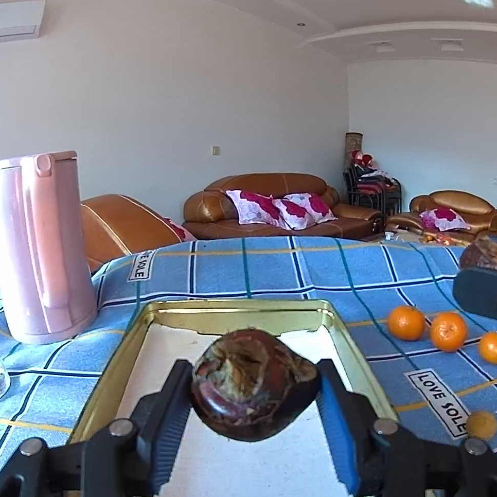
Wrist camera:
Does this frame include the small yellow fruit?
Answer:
Yes.
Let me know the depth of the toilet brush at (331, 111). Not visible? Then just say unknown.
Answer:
unknown
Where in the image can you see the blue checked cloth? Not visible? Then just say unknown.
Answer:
(263, 265)
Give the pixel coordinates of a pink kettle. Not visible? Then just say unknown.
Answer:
(39, 250)
